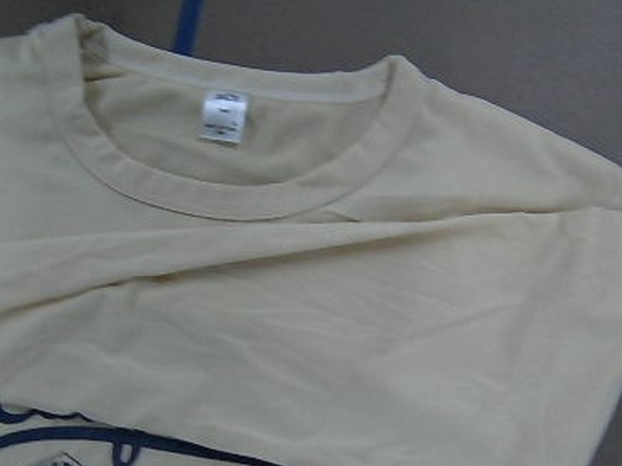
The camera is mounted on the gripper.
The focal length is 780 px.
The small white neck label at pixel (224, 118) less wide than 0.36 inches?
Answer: no
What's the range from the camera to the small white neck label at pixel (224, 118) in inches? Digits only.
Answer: 15.4
